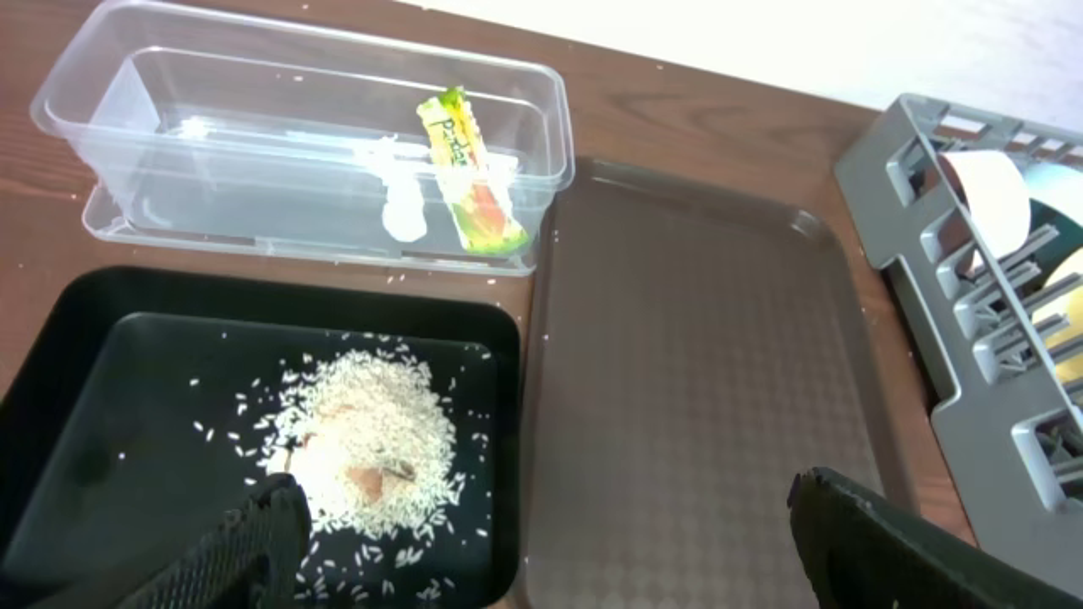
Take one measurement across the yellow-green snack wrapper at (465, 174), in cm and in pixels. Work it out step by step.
True size: about 13.9 cm
Opposite edges: (432, 98), (500, 253)
Size in the image = sqrt((500 - 432)^2 + (253 - 98)^2) = 169 px
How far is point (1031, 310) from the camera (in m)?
0.496
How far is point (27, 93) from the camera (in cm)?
43.7
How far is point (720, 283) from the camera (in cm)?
49.1
